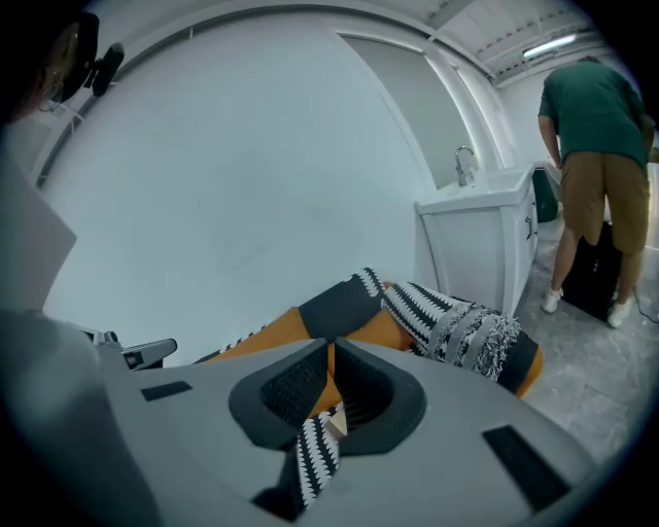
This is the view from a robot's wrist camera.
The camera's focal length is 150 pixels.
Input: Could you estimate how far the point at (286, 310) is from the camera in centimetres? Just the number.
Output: 63.2
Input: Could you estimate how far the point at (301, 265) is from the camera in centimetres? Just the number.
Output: 62.3
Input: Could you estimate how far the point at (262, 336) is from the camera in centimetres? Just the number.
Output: 49.4
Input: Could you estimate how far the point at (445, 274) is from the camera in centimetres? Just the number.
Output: 77.7
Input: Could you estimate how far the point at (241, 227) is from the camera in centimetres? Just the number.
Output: 54.2
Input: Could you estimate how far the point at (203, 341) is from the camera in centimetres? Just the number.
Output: 54.4
